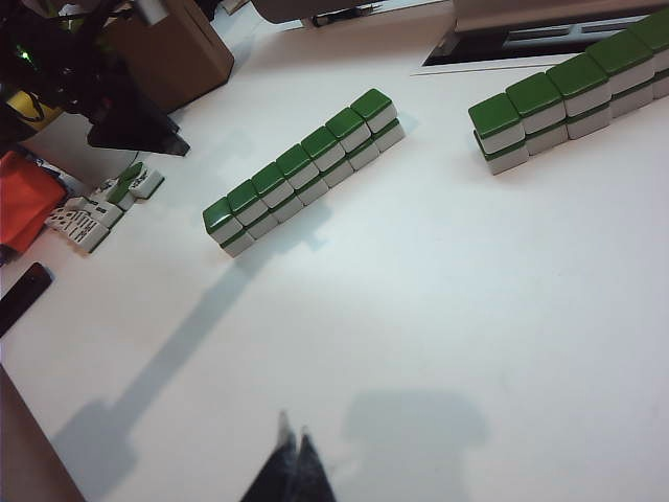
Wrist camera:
If you stretched a string from the surface at [293, 142] straight to the brown box at [172, 53], how long would it be? Answer: approx. 36.3 cm
If you stretched a string from the surface at [342, 77] straight to the wall at [304, 168], how long would it be? Answer: approx. 23.4 cm
If you stretched a string from the surface at [389, 194] straight to the surface at [528, 25], how long would it be? Answer: approx. 25.6 cm
If you stretched a string from the surface at [284, 161] straight to the surface at [622, 251], how long would it be? Answer: approx. 32.3 cm
